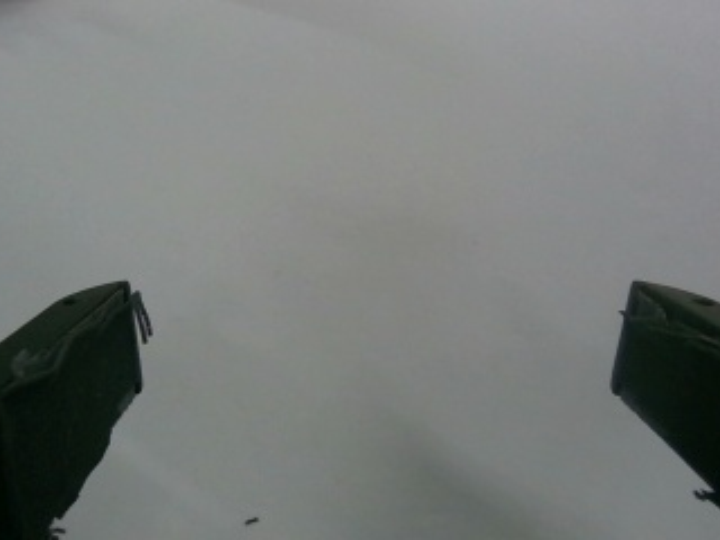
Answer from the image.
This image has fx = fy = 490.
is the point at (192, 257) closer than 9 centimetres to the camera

No.

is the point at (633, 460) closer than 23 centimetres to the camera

Yes.

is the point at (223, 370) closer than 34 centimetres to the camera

Yes.

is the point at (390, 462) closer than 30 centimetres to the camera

Yes.

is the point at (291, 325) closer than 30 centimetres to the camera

Yes.

